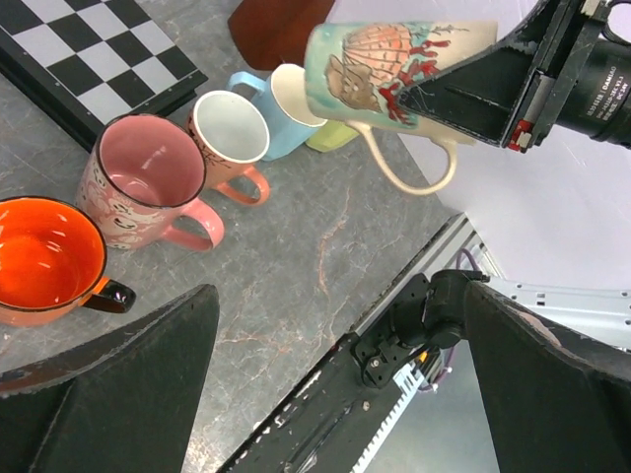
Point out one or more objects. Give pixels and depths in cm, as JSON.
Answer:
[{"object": "orange cup", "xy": [29, 258], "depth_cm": 38.0}, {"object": "light blue cup", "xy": [267, 118], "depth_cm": 48.5}]

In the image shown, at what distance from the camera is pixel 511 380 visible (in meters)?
0.103

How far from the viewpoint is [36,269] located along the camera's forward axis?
1.250ft

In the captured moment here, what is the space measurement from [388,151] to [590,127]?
49.1 cm

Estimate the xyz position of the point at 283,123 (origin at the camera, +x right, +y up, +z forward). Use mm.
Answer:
(-35, 127, 482)

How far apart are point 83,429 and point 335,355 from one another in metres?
0.483

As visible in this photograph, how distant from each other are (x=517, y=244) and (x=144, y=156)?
0.652m

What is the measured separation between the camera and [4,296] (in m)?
0.363

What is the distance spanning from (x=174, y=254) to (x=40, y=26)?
0.251 metres

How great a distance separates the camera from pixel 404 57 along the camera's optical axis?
0.985ft

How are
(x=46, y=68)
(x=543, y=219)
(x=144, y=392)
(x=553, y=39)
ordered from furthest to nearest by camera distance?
(x=543, y=219) → (x=46, y=68) → (x=553, y=39) → (x=144, y=392)

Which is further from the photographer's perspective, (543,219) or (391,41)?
(543,219)

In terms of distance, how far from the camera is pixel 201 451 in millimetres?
416

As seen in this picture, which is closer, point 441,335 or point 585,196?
point 441,335

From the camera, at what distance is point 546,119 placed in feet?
0.827

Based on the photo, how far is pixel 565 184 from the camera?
66.8 centimetres

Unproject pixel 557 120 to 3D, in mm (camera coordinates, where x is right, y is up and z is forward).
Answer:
(158, 76, 267)

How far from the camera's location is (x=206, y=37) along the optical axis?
0.586 m
